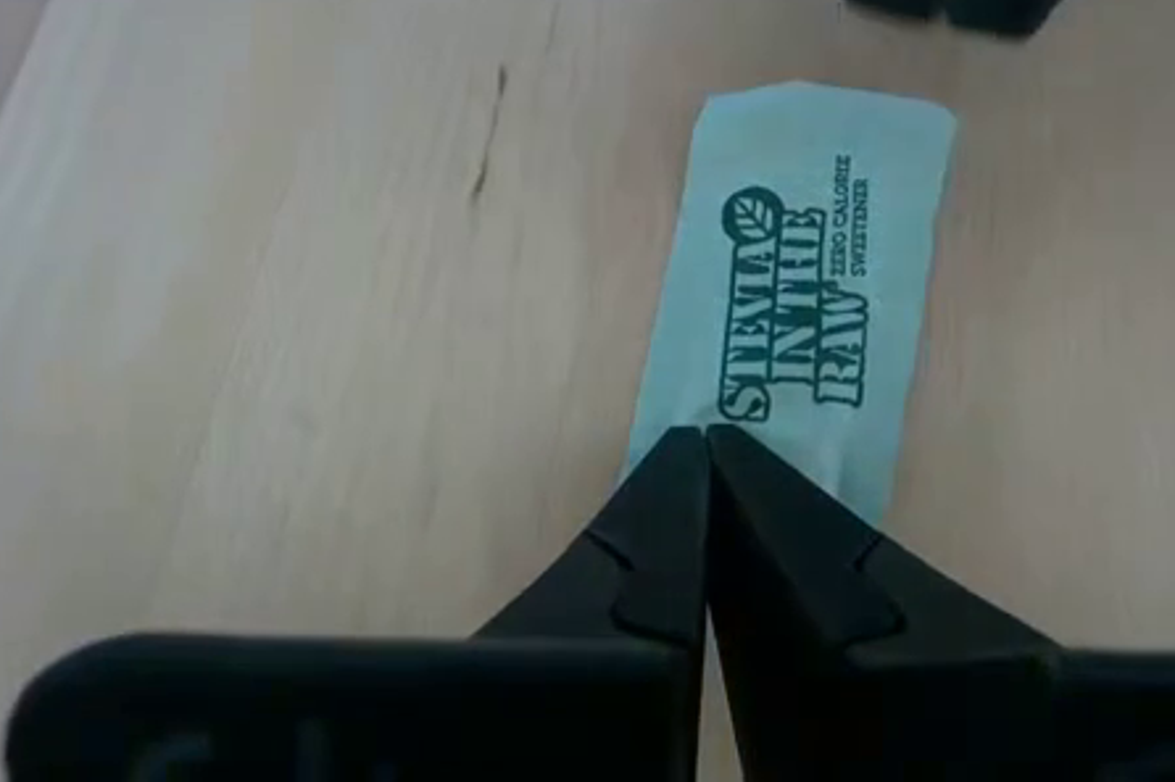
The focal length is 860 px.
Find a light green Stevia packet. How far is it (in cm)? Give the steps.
Pixel: (794, 280)
Opposite edges: (667, 268), (921, 315)
Size in the image = √((921 − 667)² + (315 − 268)²) = 258 px
Real size ≈ 3.2 cm
Distance from the camera = focal length × real size / size in the image = 860 × 3.2 / 258 = 10.7 cm
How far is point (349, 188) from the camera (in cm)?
11.6
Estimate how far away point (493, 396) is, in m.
0.109
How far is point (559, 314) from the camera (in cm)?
11.2
